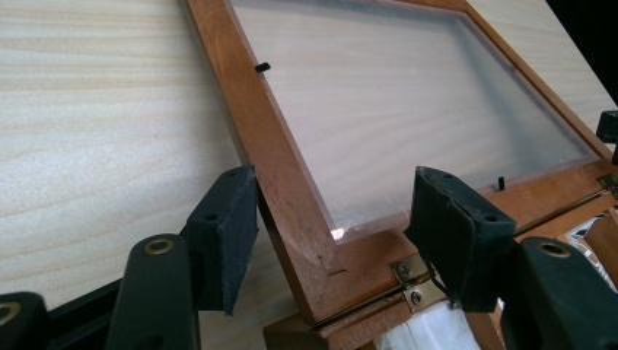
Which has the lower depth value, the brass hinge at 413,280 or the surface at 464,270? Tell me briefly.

The surface at 464,270 is in front.

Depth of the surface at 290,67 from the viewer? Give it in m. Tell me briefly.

Maybe 0.183 m.

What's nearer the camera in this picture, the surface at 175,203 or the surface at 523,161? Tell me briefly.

The surface at 175,203 is closer to the camera.

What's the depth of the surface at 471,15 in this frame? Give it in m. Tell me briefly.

Close to 0.273 m.

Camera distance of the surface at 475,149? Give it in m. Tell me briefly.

It's about 0.232 m away.

